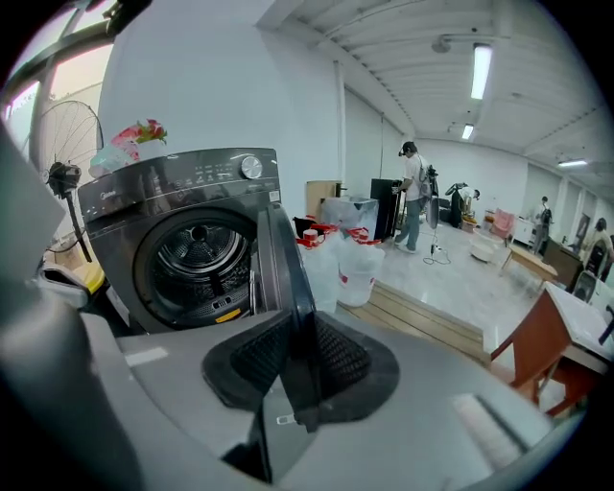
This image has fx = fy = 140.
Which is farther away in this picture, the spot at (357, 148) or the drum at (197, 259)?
the spot at (357, 148)
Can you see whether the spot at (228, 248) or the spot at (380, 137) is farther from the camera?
Looks like the spot at (380, 137).
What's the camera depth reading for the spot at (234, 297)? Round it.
Roughly 52 centimeters.
